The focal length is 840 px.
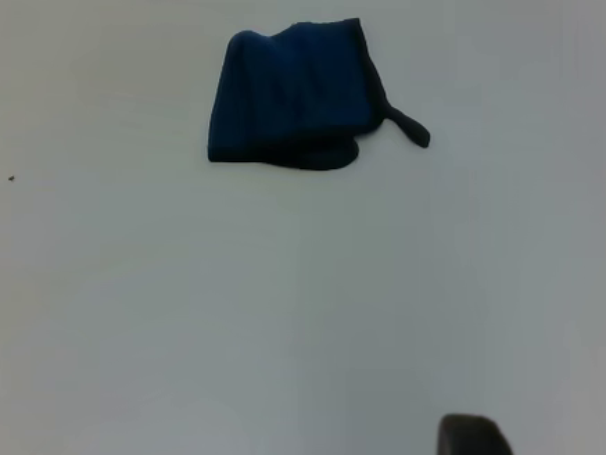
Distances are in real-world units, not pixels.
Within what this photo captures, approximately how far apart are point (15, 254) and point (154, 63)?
18.6 cm

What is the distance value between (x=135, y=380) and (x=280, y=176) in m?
0.174

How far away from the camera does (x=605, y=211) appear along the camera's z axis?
1.862ft

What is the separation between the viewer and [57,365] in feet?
1.652

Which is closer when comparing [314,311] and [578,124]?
[314,311]

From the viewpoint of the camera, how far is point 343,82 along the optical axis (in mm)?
616

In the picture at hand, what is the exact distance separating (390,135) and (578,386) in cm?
21.3

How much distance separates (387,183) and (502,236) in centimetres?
8.4

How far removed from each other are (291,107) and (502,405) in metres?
0.249

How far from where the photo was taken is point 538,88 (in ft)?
2.059

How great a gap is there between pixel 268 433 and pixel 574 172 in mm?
277

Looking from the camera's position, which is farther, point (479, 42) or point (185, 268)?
point (479, 42)

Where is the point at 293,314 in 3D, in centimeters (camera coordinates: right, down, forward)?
(-0.6, 5.4, 52.3)

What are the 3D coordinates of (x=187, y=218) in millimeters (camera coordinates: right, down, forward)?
(-77, -6, 562)

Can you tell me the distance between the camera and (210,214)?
565 millimetres

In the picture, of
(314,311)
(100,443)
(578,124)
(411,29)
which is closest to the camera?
(100,443)

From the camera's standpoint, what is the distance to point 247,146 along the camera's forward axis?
23.09 inches

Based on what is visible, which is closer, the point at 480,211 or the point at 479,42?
the point at 480,211

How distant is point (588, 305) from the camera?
0.528 metres

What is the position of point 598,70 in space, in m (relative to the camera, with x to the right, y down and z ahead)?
(0.217, -0.116, 0.638)

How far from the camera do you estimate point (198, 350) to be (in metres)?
0.509

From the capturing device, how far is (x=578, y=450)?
478 millimetres

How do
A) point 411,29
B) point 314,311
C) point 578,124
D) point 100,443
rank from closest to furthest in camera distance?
point 100,443
point 314,311
point 578,124
point 411,29
